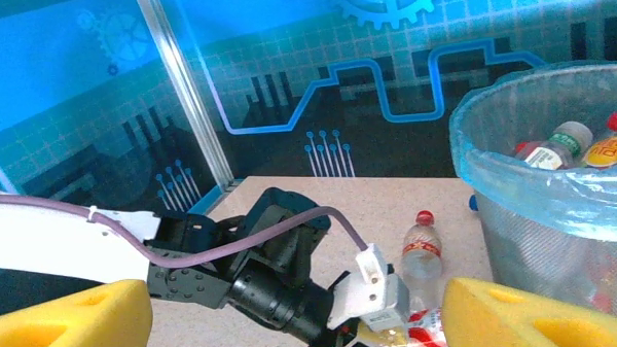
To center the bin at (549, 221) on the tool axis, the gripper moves 9.4 inches right and 6.0 inches down.
